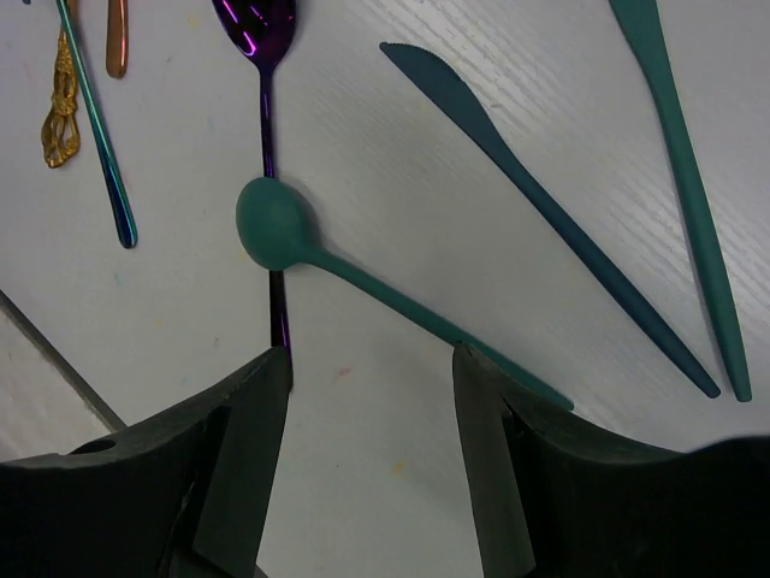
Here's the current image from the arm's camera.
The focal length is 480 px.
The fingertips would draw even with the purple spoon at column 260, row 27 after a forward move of thirteen centimetres.
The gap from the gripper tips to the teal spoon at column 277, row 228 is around nine centimetres.
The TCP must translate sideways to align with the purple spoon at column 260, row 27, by five centimetres left.
